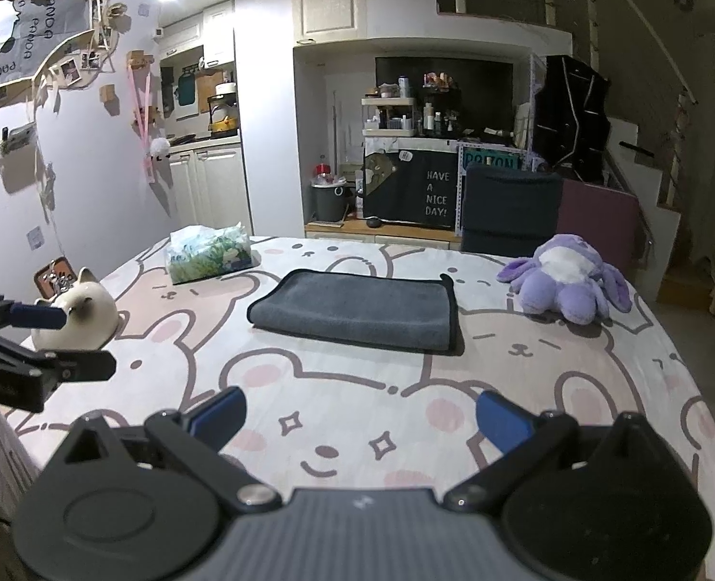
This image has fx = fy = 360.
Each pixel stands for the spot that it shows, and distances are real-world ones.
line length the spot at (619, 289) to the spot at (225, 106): 2.89 m
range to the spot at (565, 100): 1.55 m
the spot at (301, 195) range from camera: 2.38 m
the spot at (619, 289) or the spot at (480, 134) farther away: The spot at (480, 134)
